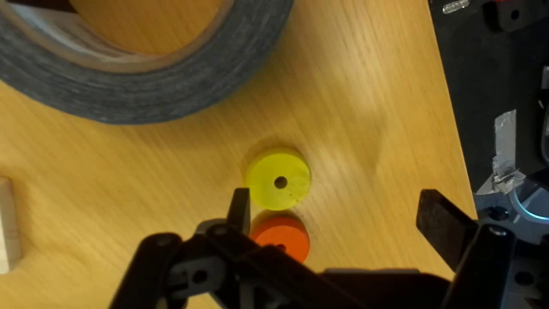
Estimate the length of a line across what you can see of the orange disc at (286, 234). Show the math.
True size ≈ 3.5 cm
Opposite edges: (258, 223), (310, 245)
Size in the image = √((310 − 258)² + (245 − 223)²) = 56 px
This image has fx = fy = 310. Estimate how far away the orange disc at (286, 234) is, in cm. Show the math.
Distance = focal length × true size / size in the image = 310 × 3.5 / 56 = 19.4 cm
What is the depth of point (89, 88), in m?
0.110
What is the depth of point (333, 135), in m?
0.180
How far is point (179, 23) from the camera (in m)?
0.150
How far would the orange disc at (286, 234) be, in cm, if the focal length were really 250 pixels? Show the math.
Distance = focal length × true size / size in the image = 250 × 3.5 / 56 = 15.6 cm
